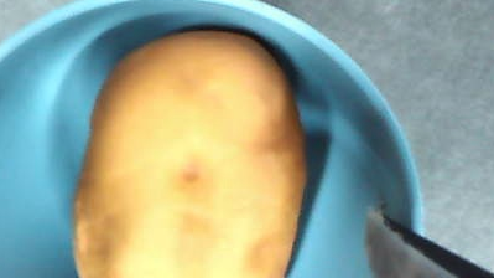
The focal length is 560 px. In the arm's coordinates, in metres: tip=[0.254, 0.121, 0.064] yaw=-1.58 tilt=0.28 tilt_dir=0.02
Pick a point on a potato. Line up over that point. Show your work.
Potato: at (188, 194)
Where the gripper would land: (182, 225)
Gap right in the picture ~ 0.001 m
Gap up in the picture ~ 0.009 m
Picture right, in the arm's axes = (cos(yaw), sin(yaw)) = (cos(-1.58), sin(-1.58)) = (-0.009, -1.000)
Picture up, in the arm's axes = (-sin(yaw), cos(yaw)) = (1.000, -0.009)
Move = gap right * picture right + gap up * picture up = 0.001 * (-0.009, -1.000) + 0.009 * (1.000, -0.009) = (0.009, -0.001) m
Target = tip + move = (0.254, 0.121) + (0.009, -0.001) = (0.263, 0.120) m
Length of the move = sqrt(0.009**2 + (-0.001)**2) = 0.009 m
Lined up already (within 0.02 m)? 0.009 < 0.02, so yes
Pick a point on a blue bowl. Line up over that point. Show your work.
Blue bowl: at (11, 132)
Where the gripper would land: (182, 225)
Gap right in the picture ~ -0.047 m
Gap up in the picture ~ 0.020 m
Picture right, in the arm's axes = (cos(yaw), sin(yaw)) = (cos(-1.58), sin(-1.58)) = (-0.009, -1.000)
Picture up, in the arm's axes = (-sin(yaw), cos(yaw)) = (1.000, -0.009)
Move = gap right * picture right + gap up * picture up = -0.047 * (-0.009, -1.000) + 0.020 * (1.000, -0.009) = (0.020, 0.047) m
Target = tip + move = (0.254, 0.121) + (0.020, 0.047) = (0.274, 0.168) m
Length of the move = sqrt(0.020**2 + 0.047**2) = 0.051 m
Lined up already (within 0.02 m)? 0.051 >= 0.02, so no
